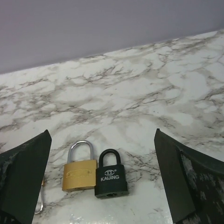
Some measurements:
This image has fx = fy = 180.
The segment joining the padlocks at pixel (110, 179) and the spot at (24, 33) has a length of 48 centimeters.
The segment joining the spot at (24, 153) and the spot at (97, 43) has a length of 51 centimeters.
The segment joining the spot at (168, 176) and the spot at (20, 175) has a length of 9 centimeters.
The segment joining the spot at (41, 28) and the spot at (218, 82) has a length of 49 centimeters.
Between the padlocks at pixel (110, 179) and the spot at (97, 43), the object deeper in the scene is the spot at (97, 43).
